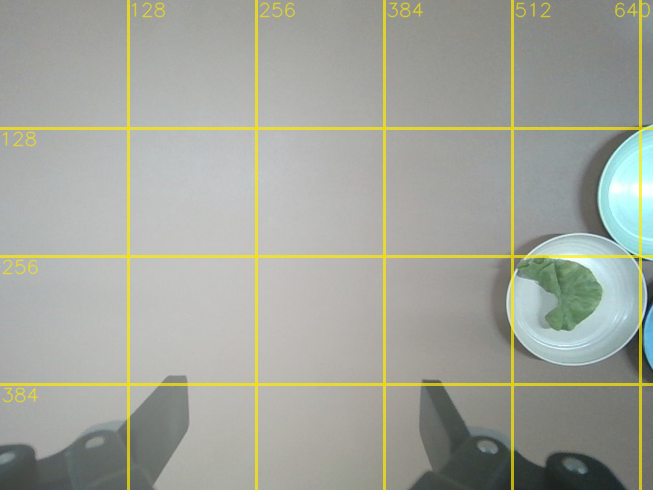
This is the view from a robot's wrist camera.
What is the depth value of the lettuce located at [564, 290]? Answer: 577 millimeters
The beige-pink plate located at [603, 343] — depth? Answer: 585 millimeters
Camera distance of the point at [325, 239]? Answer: 619 millimeters
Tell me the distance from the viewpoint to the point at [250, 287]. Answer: 637 millimeters
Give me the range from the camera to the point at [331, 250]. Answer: 620 millimeters
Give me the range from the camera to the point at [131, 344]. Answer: 662 millimeters
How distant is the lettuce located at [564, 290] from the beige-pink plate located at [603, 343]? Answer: 102 millimeters
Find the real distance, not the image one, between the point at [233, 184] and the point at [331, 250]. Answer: 187 millimeters
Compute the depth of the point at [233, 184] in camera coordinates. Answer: 622 millimeters
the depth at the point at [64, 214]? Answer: 648 millimeters
